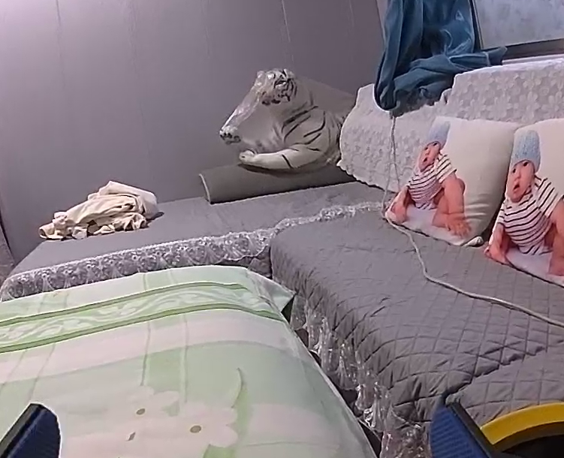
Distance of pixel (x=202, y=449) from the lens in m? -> 0.31 m
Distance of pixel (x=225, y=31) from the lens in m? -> 2.30 m
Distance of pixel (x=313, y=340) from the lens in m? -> 1.08 m
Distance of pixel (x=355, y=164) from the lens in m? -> 2.20 m
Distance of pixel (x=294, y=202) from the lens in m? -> 1.92 m
